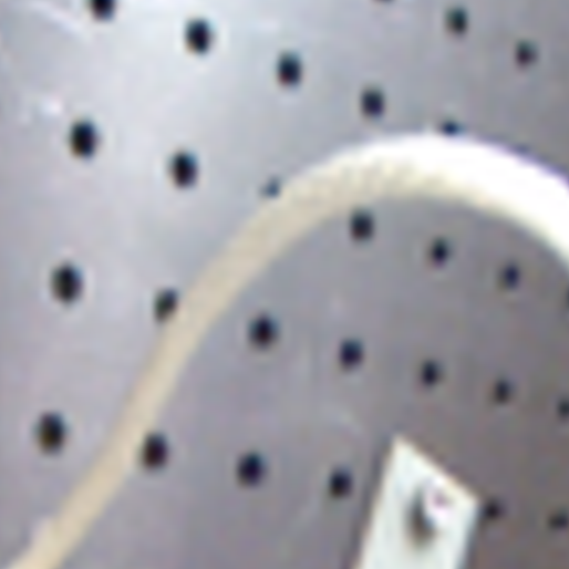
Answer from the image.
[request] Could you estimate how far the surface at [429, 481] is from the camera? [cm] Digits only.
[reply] 27.1
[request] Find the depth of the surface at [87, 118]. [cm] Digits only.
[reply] 24.1
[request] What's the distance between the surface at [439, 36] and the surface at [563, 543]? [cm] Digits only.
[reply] 11.3
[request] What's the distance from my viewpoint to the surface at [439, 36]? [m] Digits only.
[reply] 0.289
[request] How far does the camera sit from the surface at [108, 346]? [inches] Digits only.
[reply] 9.4
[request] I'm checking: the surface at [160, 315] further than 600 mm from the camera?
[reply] No
